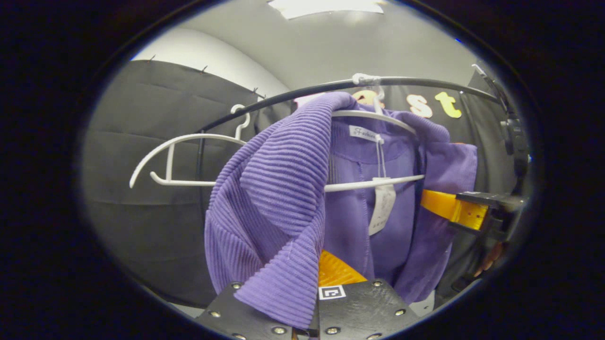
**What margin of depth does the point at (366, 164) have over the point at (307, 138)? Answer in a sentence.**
The distance from the camera to the point at (366, 164) exceeds that to the point at (307, 138) by 9.3 cm.

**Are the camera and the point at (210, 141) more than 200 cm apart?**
no

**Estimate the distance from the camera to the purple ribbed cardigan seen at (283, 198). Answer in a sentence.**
Looking through the camera, the purple ribbed cardigan seen at (283, 198) is about 8.4 cm away.

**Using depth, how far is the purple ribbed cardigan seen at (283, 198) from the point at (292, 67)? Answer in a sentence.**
The purple ribbed cardigan seen at (283, 198) and the point at (292, 67) are 340.0 cm apart.

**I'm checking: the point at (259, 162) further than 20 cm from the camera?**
no

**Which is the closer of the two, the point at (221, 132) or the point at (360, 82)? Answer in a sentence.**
Weighing the point at (221, 132) against the point at (360, 82) for camera distance, the nearer is the point at (360, 82).

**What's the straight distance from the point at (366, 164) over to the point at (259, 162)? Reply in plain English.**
Straight-line distance, the point at (366, 164) to the point at (259, 162): 14.7 cm.

